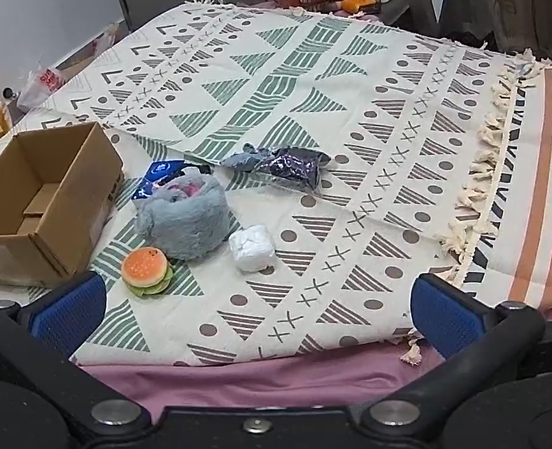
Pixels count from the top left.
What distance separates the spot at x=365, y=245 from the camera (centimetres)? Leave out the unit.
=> 48.9
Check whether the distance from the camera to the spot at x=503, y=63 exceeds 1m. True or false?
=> False
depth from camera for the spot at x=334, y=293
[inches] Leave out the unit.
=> 17.9
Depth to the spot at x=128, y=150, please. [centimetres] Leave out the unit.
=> 65.8
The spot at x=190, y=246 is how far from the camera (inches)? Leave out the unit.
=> 19.2
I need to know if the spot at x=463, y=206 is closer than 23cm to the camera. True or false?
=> False
